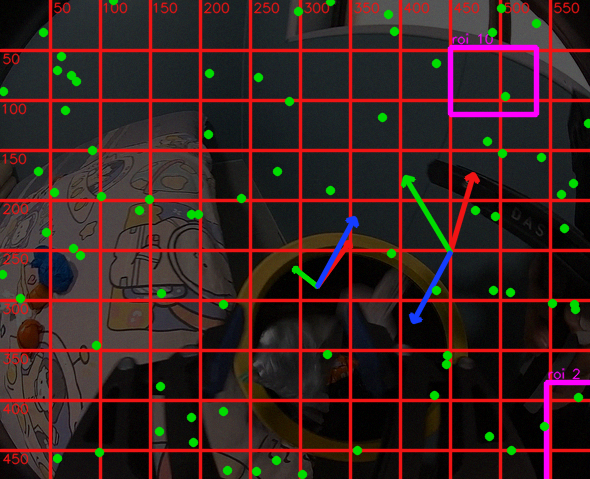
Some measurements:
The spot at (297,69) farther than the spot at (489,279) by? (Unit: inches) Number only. 13.2
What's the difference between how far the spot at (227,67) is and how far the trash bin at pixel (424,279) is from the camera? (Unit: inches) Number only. 32.2
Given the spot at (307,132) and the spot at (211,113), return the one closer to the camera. spot at (307,132)
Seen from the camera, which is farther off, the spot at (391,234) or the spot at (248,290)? spot at (391,234)
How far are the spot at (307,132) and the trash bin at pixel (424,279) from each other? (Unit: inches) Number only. 22.0
